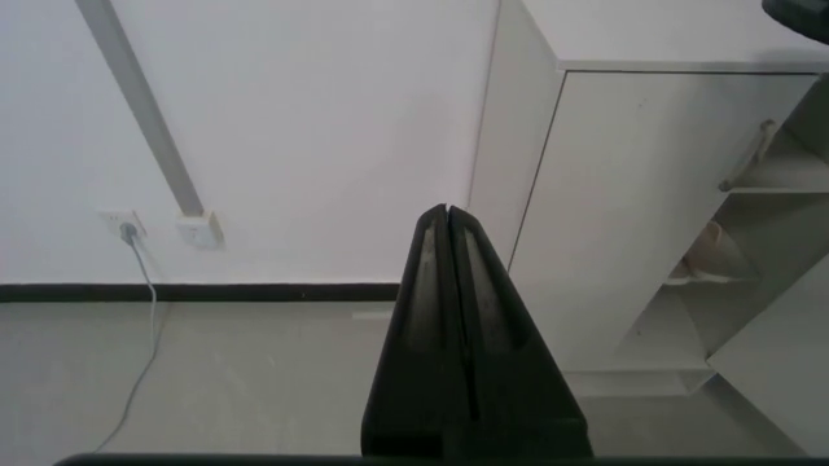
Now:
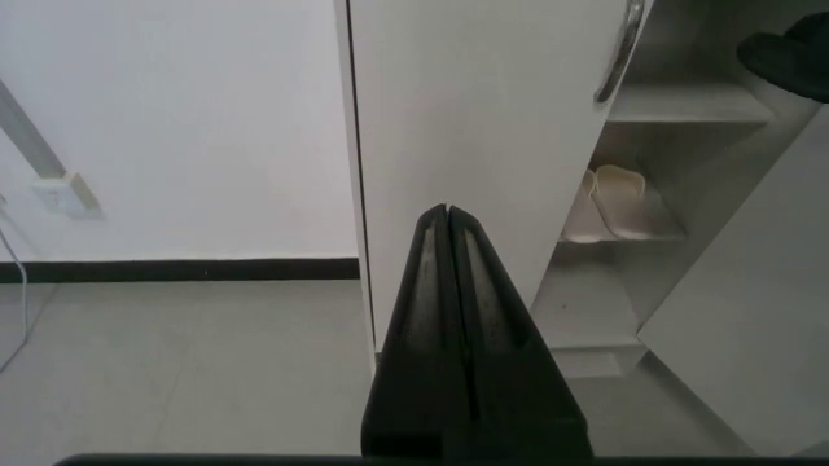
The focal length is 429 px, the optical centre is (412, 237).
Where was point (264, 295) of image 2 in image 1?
[358, 316]
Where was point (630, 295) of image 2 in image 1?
[697, 324]
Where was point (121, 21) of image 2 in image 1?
[285, 94]
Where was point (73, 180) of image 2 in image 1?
[210, 218]
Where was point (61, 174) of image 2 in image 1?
[200, 212]
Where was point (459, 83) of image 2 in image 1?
[623, 184]
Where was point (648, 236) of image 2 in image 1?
[728, 279]
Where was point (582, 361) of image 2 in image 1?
[647, 381]
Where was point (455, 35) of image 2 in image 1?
[631, 154]
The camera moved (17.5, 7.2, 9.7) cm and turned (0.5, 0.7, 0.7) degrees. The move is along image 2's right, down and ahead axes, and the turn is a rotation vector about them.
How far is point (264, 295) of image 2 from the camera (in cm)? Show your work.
Same point in image 1: (358, 316)
Lens distortion: small
Corrected for the turn = (358, 316) rotated by (-0.5, -0.7, -0.7) degrees = (354, 321)
Disparity in x = 354 − 264 = 90 px
Pixels from centre = 354 − 412 = -58 px
Depth = (focal length × move right − pixels from centre × move ahead) / disparity = (429 × 17.5 − (-58) × 9.7) / 90 = (7507.5 − (-562.6)) / 90 = 8070.1 / 90 = 89.7 cm
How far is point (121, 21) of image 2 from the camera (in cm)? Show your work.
Same point in image 1: (285, 94)
Lens distortion: small
Corrected for the turn = (285, 94) rotated by (-0.5, -0.7, -0.7) degrees = (278, 99)
Disparity in x = 278 − 121 = 157 px
Pixels from centre = 278 − 412 = -134 px
Depth = (focal length × move right − pixels from centre × move ahead) / disparity = (429 × 17.5 − (-134) × 9.7) / 157 = (7507.5 − (-1299.8)) / 157 = 8807.3 / 157 = 56.1 cm
